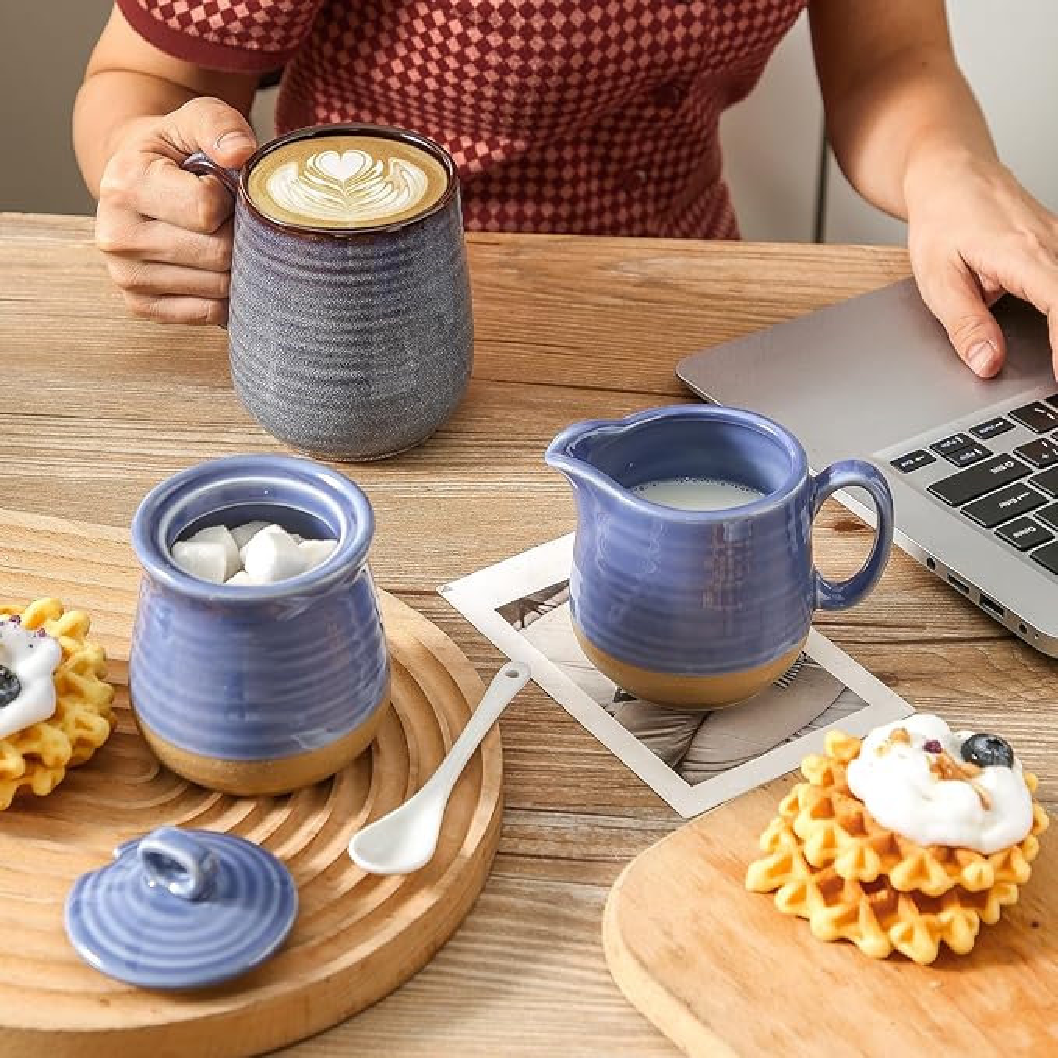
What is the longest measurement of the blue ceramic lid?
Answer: Roughly 7.0 cm.
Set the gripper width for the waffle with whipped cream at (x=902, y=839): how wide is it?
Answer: Close to 9.2 cm.
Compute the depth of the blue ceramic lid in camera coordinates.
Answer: Its depth is about 71.7 cm.
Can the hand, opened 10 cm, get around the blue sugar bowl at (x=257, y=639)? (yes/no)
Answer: yes
